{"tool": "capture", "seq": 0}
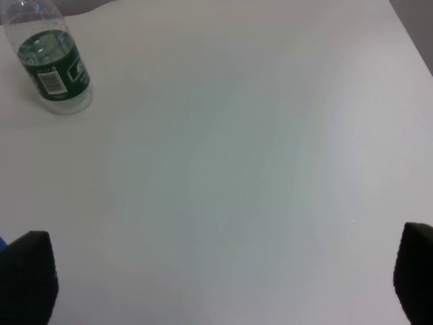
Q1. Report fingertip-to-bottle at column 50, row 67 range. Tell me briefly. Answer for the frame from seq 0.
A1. Looks like 35.4 centimetres.

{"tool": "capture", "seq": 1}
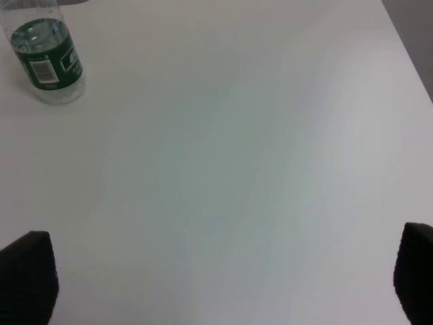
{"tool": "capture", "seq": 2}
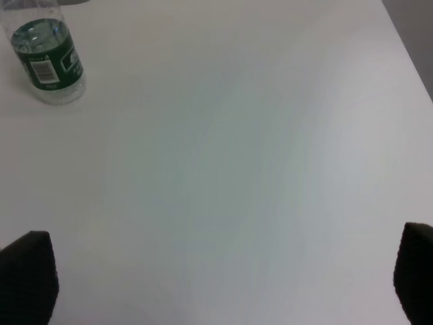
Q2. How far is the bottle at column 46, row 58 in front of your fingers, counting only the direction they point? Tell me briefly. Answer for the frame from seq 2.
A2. Around 31.3 centimetres forward.

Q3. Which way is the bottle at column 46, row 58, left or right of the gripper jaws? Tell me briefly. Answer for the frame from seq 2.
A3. Left, as far as I can tell.

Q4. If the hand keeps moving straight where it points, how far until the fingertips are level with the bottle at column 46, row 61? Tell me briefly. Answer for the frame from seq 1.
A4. 31.3 centimetres or so.

